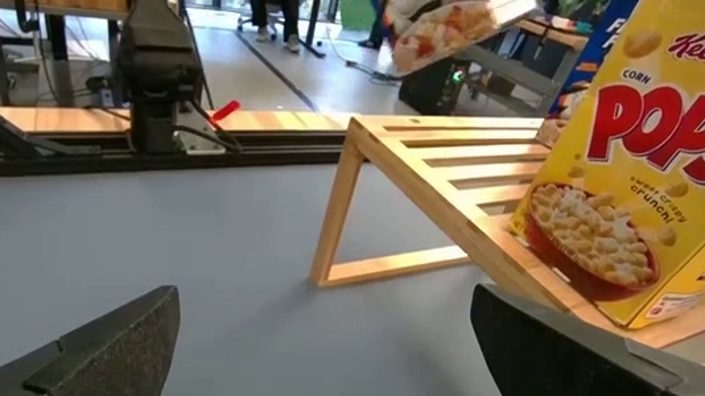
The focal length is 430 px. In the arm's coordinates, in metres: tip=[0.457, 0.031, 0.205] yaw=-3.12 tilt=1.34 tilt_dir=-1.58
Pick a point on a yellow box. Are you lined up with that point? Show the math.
Yellow box: at (617, 218)
Where the gripper would land if lowered straight down: below the picture
Error right in the picture ≈ 0.123 m
Error up in the picture ≈ 0.068 m
Picture right, in the arm's axes = (cos(yaw), sin(yaw)) = (cos(-3.12), sin(-3.12)) = (-1.000, -0.022)
Picture up, in the arm's axes = (-sin(yaw), cos(yaw)) = (0.022, -1.000)
Move = error right * picture right + error up * picture up = 0.123 * (-1.000, -0.022) + 0.068 * (0.022, -1.000) = (-0.122, -0.071) m
New position = tip + move = (0.457, 0.031) + (-0.122, -0.071) = (0.335, -0.040) m
Length of the move = sqrt((-0.122)^2 + (-0.071)^2) = 0.141 m
Lined up (within 0.02 m)? 0.141 >= 0.02, so no
